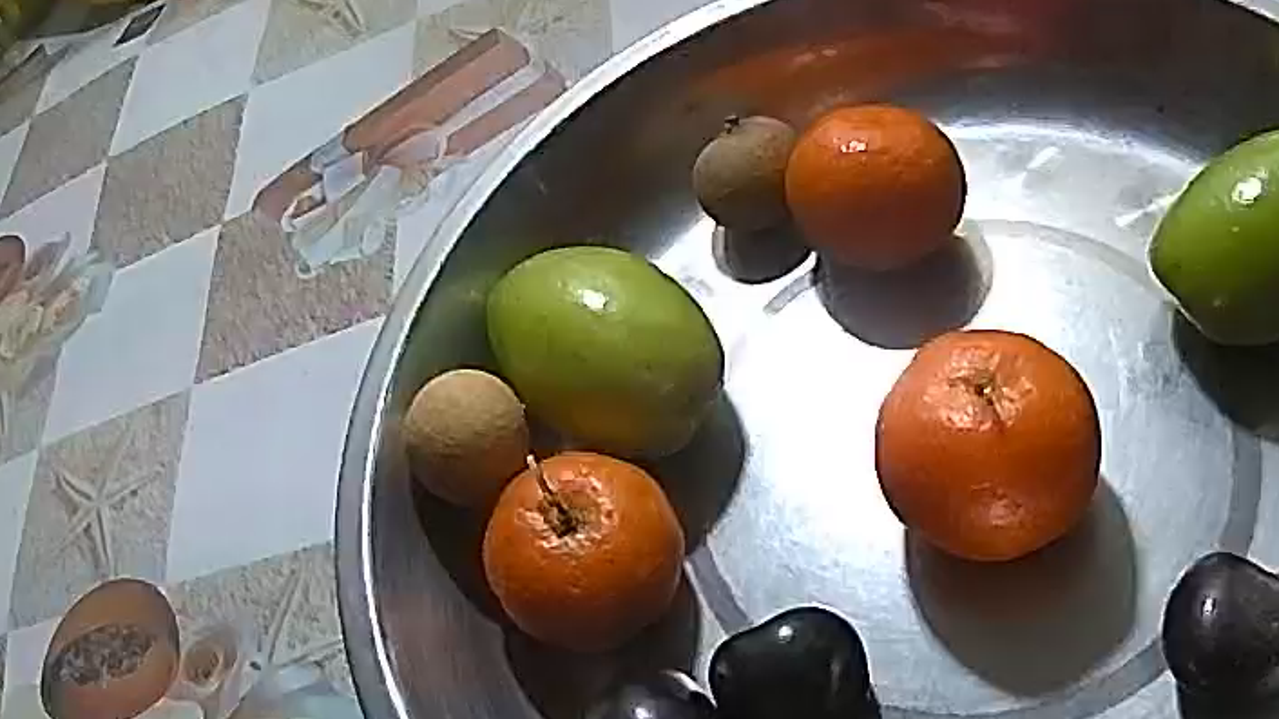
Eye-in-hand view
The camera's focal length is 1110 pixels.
<question>If the image were mirrored left-to-right, which side would the orange at (990, 417) be on relative to the green apple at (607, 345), left or right?</question>
<answer>left</answer>
<question>To carry the green apple over to the orange at (990, 417), should the arm head toward the right side of the frame?</question>
<answer>yes</answer>
